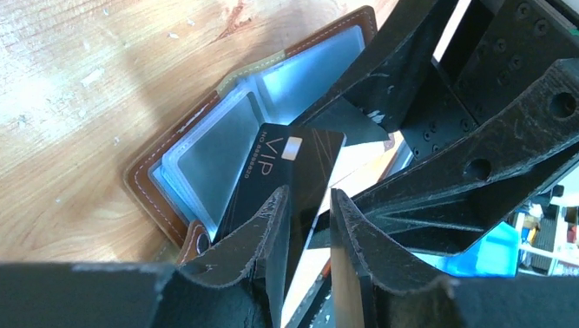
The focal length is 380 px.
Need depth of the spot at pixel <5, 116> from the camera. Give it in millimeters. Roughly 117 mm from the viewpoint.
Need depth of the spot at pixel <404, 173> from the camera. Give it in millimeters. Roughly 142 mm from the viewpoint.
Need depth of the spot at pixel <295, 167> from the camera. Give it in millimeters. Roughly 153 mm from the viewpoint.
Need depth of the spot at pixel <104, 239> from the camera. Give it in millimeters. Roughly 150 mm from the viewpoint.
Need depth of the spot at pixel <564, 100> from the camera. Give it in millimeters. Roughly 108 mm from the viewpoint.
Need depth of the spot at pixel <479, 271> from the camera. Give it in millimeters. Roughly 697 mm from the viewpoint.
